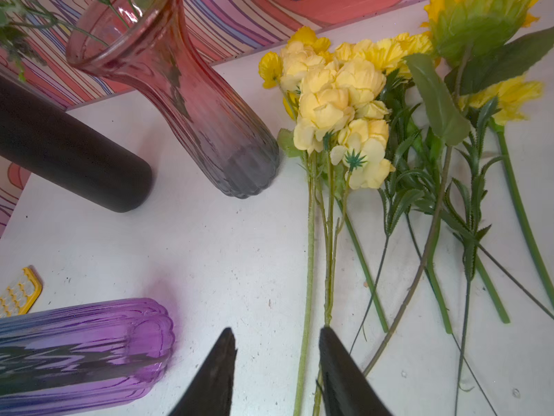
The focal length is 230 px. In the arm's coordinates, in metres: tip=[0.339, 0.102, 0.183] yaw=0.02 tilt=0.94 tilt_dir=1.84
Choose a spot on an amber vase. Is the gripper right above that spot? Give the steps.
Amber vase: at (185, 89)
Spot straight below the gripper: (330, 331)
Offset right in the picture ≈ -0.089 m
Offset up in the picture ≈ 0.179 m
Picture right, in the arm's axes = (cos(yaw), sin(yaw)) = (cos(0.02), sin(0.02)) = (1.000, 0.020)
Picture up, in the arm's axes = (-sin(yaw), cos(yaw)) = (-0.020, 1.000)
Move = offset right * picture right + offset up * picture up = -0.089 * (1.000, 0.020) + 0.179 * (-0.020, 1.000) = (-0.093, 0.177) m
Goal = tip + move = (0.339, 0.102) + (-0.093, 0.177) = (0.246, 0.279) m
Distance to move = sqrt((-0.093)^2 + 0.177^2) = 0.200 m
Lined up (within 0.02 m)? 0.200 >= 0.02, so no
